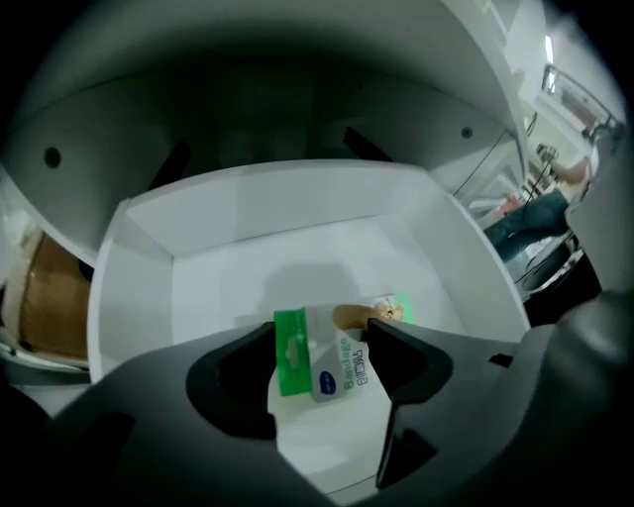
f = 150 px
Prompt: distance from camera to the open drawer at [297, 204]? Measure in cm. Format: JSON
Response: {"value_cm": 14.2}

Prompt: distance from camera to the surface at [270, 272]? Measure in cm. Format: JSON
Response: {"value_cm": 12.5}

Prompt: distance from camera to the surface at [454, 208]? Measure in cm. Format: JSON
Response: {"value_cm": 13.2}

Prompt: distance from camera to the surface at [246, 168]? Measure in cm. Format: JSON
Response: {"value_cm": 10.0}

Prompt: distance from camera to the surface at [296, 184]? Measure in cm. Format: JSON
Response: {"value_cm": 12.2}

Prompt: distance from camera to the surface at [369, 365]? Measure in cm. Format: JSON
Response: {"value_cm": 9.7}

